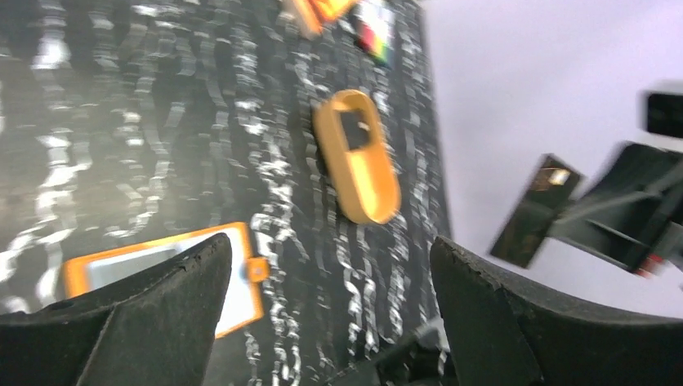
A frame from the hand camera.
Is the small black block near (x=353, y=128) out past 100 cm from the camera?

no

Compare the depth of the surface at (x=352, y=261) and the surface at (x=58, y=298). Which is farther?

the surface at (x=352, y=261)

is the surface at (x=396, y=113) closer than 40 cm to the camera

no

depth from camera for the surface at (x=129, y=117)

30.5 cm

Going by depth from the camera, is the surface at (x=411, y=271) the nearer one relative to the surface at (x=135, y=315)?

no

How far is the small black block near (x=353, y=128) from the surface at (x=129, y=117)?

29.5 cm

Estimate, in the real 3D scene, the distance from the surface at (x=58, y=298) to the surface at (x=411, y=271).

51.4 cm

